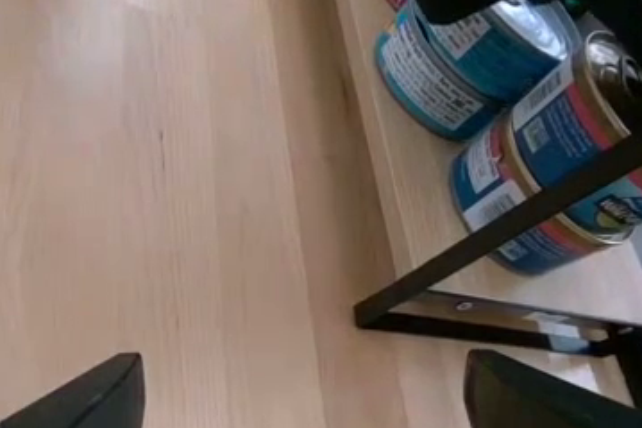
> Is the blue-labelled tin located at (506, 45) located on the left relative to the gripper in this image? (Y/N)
N
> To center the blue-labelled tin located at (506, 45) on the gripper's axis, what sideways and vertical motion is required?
10.7 centimetres right, 6.2 centimetres up
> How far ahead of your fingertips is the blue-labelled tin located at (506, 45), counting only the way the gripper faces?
~19.1 centimetres
